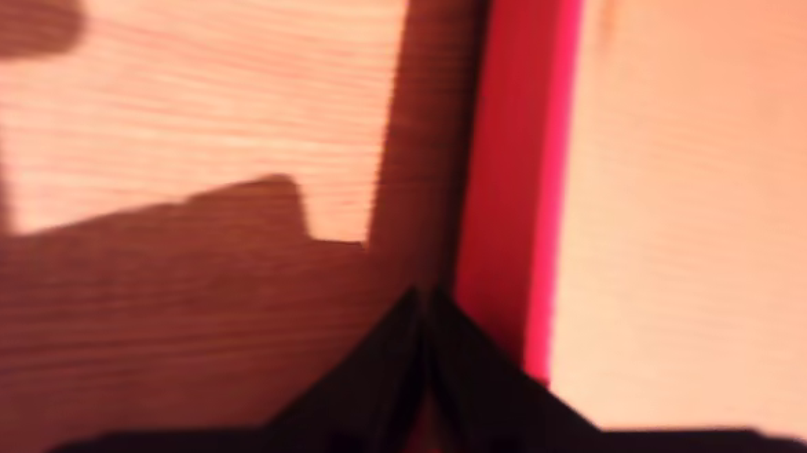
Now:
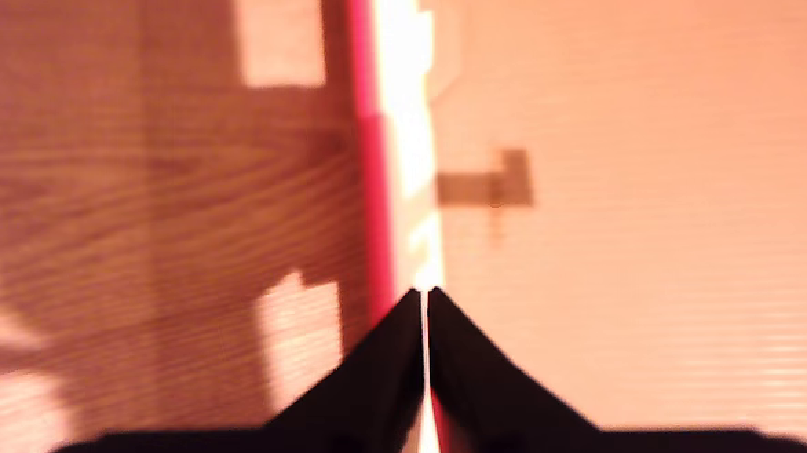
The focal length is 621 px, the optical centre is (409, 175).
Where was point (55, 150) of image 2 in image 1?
out of view
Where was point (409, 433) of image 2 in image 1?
on the gripper
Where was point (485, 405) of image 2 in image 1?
on the gripper
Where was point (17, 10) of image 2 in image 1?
out of view
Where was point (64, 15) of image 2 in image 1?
out of view
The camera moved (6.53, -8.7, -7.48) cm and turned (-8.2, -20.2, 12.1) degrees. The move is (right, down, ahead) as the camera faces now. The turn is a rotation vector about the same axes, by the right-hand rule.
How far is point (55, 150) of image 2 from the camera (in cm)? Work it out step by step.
Same point in image 1: out of view, so can't triangulate
Depth by eye ≈ 20.3 cm
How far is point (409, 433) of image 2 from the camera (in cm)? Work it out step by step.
Same point in image 1: it moves with the camera, so can't triangulate
Depth by eye ≈ 10.5 cm
